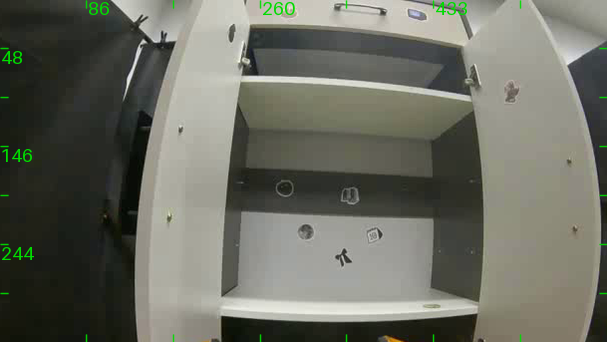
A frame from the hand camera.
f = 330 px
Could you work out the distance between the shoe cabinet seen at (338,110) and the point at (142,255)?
51.5 centimetres
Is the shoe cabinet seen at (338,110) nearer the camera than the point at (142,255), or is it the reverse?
The point at (142,255)
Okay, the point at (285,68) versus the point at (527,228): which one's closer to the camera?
The point at (527,228)
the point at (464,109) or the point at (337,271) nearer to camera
The point at (464,109)
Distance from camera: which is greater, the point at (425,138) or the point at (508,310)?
The point at (425,138)
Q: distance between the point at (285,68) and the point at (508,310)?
73.1 centimetres
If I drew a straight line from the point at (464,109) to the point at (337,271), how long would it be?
49.6 centimetres
